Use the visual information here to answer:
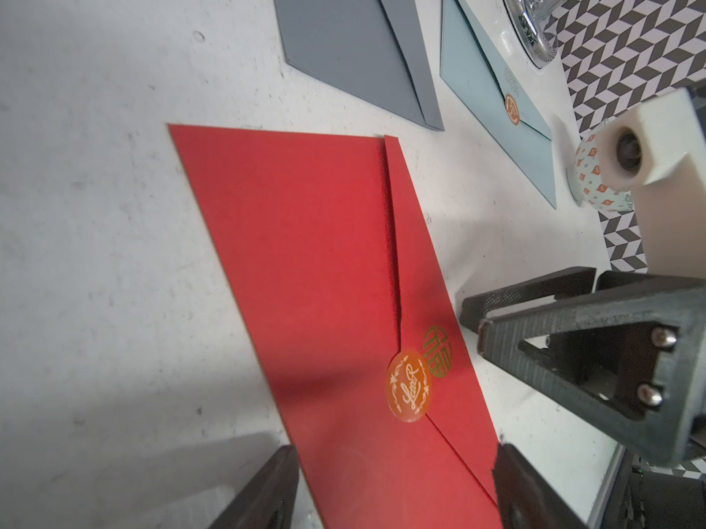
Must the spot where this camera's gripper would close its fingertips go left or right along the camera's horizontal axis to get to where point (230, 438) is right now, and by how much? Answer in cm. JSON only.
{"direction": "left", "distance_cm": 4.7}

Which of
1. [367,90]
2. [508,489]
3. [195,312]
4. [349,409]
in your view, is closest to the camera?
[508,489]

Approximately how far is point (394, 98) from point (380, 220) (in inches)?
3.15

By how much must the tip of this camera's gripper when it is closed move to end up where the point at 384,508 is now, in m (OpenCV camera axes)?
(0.003, 0.037, 0.024)

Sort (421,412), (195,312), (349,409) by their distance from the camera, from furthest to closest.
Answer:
(421,412)
(349,409)
(195,312)

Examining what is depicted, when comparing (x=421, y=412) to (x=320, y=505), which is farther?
(x=421, y=412)

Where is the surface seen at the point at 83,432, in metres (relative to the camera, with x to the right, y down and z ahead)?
(-0.064, 0.038, 0.075)

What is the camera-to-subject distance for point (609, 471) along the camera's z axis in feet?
0.902

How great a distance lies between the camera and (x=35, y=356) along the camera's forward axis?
7.4 cm

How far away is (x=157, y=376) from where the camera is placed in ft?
0.281

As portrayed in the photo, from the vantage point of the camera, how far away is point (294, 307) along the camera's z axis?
11.4 cm

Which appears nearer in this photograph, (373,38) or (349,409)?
(349,409)

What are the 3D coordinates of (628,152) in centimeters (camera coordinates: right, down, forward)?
(12.8, -4.9, 12.9)

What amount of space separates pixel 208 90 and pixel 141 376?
9.2 centimetres

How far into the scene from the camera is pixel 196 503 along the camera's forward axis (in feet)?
0.272

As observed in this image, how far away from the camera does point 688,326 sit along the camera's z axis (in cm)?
8.9

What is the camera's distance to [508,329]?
0.377ft

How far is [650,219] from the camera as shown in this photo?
0.432 feet

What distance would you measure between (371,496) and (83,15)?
0.574 feet

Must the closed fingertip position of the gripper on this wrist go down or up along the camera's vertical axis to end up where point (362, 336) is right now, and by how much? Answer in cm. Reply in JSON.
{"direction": "up", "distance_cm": 2.6}

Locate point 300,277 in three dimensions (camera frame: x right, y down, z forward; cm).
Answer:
(-1.9, 0.5, 11.8)

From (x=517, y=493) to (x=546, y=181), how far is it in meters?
0.357

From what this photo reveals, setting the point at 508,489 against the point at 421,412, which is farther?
the point at 421,412

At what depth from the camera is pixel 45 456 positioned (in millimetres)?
71

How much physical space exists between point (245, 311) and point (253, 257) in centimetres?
1.8

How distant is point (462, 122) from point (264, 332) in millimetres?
216

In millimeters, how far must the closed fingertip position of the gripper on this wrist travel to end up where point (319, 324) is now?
49
